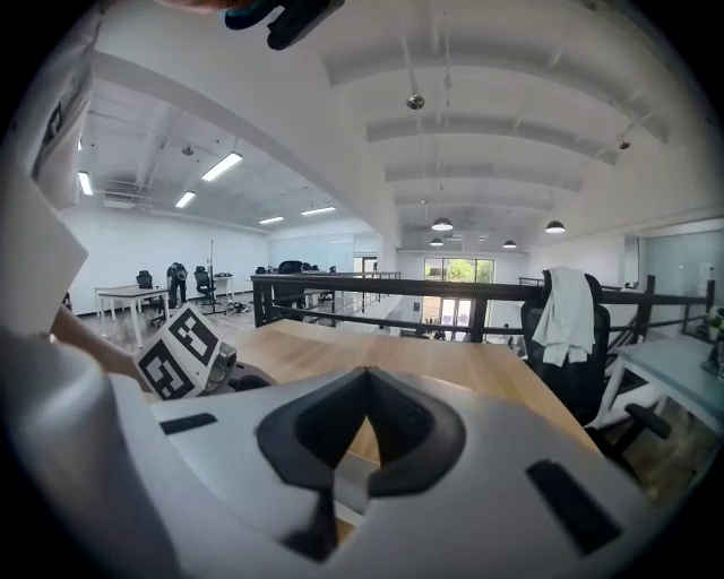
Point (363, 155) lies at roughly 9.5 feet from the camera.
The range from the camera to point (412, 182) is 13.7 feet.
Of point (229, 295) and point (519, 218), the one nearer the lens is point (519, 218).
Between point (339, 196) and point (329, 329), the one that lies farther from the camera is point (339, 196).
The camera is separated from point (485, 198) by 13.3 feet.
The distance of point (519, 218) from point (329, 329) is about 22.4 feet.
